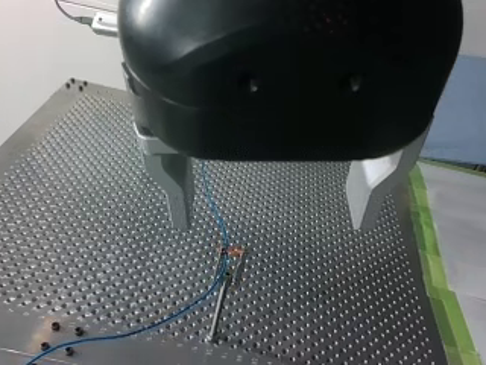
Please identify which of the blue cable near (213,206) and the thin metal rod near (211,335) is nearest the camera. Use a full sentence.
Between the blue cable near (213,206) and the thin metal rod near (211,335), the one more in the foreground is the thin metal rod.

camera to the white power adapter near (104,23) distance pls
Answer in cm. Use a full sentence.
From where the picture was taken, the white power adapter near (104,23) is about 70.1 cm away.

